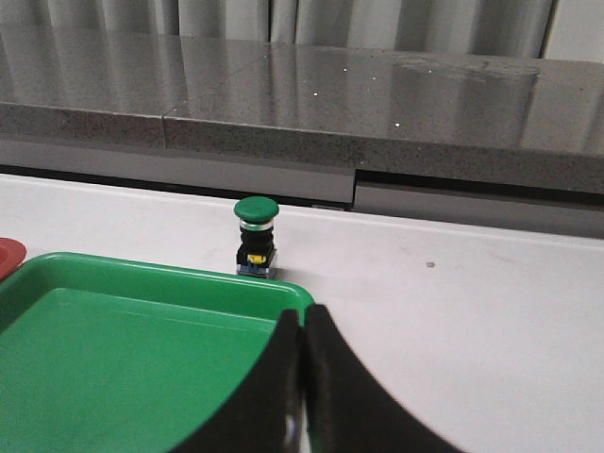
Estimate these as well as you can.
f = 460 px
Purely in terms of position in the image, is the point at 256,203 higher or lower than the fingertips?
higher
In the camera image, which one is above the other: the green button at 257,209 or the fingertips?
the green button at 257,209
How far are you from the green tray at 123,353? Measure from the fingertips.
27.2cm
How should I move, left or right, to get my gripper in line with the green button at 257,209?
left
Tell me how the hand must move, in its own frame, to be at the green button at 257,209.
left: 4.0cm / down: 6.2cm / forward: 26.9cm
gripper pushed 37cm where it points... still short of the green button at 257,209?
no
